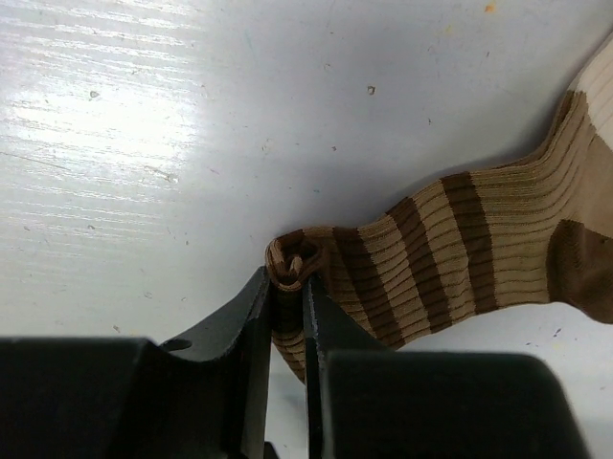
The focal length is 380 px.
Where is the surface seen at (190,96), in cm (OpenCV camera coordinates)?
(-3.7, -4.3, 11.9)

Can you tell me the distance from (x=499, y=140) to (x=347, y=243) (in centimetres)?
6.9

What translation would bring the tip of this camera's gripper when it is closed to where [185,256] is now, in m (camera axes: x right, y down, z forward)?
(-0.042, -0.008, 0.000)

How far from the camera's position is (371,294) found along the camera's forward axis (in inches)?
6.29

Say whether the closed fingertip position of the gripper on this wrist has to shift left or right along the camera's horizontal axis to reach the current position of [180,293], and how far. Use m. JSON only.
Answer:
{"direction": "left", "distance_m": 0.047}

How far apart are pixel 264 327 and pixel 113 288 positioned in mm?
82

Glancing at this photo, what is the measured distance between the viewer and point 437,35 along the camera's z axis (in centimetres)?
11.8

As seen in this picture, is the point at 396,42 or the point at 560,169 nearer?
the point at 396,42

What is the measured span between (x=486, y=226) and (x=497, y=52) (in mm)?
64

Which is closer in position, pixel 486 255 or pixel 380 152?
pixel 380 152

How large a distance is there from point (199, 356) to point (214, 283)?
3.77 inches

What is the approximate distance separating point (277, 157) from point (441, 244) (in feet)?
0.245

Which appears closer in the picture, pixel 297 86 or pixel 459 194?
pixel 297 86

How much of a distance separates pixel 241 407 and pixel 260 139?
8.7 centimetres

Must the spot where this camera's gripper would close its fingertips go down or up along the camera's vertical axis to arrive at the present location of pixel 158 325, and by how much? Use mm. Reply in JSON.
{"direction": "down", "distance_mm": 24}

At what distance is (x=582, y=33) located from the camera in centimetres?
12.3

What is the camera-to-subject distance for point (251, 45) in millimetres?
113

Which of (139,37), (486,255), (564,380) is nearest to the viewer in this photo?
(139,37)

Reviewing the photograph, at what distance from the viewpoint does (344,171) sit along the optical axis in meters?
0.138

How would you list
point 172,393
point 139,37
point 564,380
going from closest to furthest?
point 172,393 < point 139,37 < point 564,380

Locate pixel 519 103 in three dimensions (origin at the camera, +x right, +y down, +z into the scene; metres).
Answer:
(0.077, -0.046, 0.132)

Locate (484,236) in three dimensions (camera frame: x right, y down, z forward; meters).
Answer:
(0.073, 0.002, 0.152)

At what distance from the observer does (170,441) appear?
0.046m

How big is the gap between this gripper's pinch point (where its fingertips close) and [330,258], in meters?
0.018

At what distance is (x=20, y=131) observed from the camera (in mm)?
118

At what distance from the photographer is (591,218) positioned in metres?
0.149

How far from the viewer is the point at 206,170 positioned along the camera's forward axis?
13.2 cm
